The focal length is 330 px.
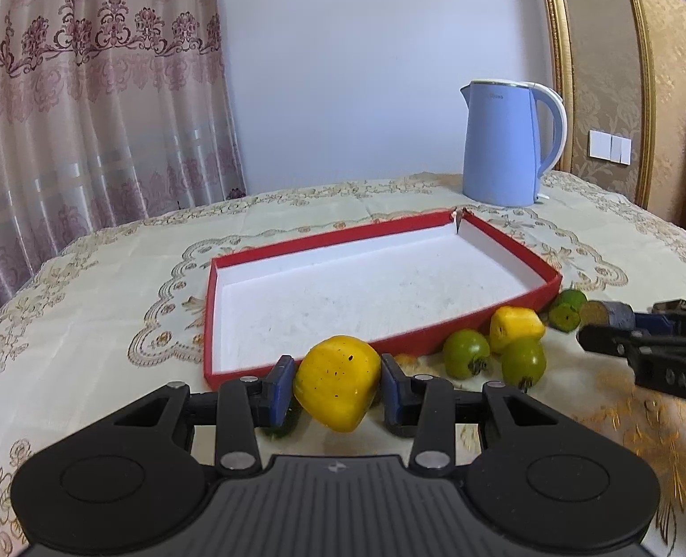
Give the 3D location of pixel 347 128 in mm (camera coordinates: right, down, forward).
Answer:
(19, -586, 1206)

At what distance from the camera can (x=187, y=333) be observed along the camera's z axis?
28.8 centimetres

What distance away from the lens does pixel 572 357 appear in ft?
0.717

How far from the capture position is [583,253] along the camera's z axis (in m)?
0.369

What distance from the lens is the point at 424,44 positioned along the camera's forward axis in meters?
0.955

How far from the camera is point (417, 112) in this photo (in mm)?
1132

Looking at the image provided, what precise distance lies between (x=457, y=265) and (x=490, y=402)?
291 mm

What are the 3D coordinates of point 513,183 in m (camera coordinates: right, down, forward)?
(0.305, -0.170, 0.520)

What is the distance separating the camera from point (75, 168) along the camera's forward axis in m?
0.651

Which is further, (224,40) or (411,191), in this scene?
(224,40)

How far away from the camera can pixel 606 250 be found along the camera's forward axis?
368 mm

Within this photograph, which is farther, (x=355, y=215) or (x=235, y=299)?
(x=355, y=215)

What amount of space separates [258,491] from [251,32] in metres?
1.463

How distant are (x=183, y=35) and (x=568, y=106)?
1349 millimetres

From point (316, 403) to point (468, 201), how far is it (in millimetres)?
531

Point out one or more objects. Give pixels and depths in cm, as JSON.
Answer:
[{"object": "red tray", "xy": [427, 337], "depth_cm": 22.7}, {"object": "yellow fruit", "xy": [336, 394], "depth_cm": 12.7}]

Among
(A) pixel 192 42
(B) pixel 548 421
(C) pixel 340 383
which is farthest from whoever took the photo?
(A) pixel 192 42

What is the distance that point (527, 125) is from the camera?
1.554 feet
